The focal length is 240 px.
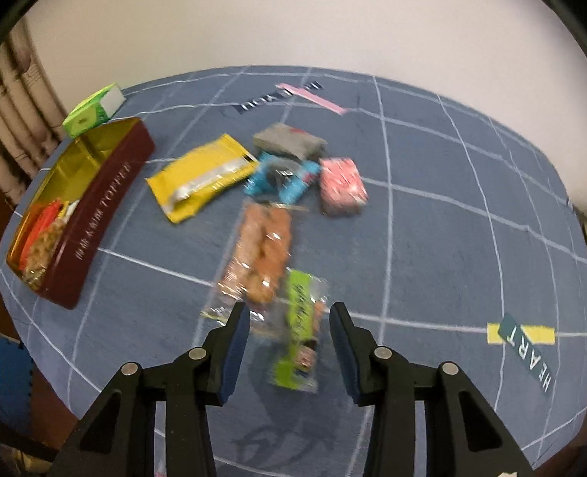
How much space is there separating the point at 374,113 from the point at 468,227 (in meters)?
0.189

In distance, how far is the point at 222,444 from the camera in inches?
4.19

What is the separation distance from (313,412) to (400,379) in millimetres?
92

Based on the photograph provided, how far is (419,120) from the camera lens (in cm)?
27.0

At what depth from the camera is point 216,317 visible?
0.153 meters

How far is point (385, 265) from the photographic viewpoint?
6.67 inches

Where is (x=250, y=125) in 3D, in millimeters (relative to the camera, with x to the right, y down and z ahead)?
(-51, -137, 260)

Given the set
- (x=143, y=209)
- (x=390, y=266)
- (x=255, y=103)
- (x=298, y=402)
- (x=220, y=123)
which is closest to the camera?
(x=298, y=402)

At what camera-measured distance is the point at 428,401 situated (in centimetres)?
5.8

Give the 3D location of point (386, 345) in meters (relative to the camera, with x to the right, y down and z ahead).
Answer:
(0.064, 0.072, 0.140)

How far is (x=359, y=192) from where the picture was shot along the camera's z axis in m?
0.176

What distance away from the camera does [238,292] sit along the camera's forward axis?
0.486 feet

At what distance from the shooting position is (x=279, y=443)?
0.355 ft

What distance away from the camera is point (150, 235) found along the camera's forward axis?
0.189 metres

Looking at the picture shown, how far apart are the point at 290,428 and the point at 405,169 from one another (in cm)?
25.0

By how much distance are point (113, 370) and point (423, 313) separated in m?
0.249

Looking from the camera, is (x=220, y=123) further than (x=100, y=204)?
Yes

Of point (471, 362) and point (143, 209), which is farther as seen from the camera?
point (143, 209)

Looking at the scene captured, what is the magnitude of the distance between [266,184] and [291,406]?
0.169 meters

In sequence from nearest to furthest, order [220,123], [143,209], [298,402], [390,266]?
[298,402], [390,266], [143,209], [220,123]

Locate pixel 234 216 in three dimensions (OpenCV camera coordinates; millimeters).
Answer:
(-50, -19, 195)

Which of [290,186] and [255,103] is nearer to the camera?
[290,186]

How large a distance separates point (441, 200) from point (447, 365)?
185 mm
